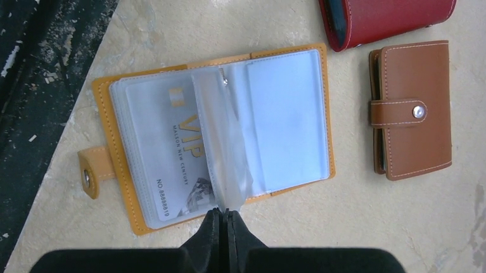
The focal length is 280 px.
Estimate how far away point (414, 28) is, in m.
0.212
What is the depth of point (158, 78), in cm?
16.0
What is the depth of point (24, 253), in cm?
16.7
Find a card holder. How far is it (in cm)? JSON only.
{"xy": [410, 104], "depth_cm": 20.8}
